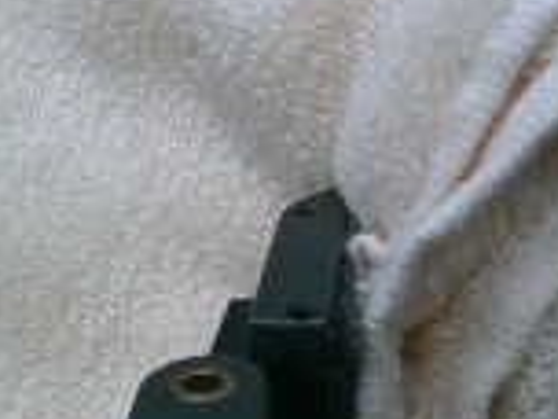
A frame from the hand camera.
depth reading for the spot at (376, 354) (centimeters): 8.0
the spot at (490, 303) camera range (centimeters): 7.9
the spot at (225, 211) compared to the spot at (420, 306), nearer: spot at (420, 306)
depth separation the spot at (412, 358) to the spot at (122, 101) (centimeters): 3.5
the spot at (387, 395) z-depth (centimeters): 8.0
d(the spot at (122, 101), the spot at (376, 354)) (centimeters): 5.7
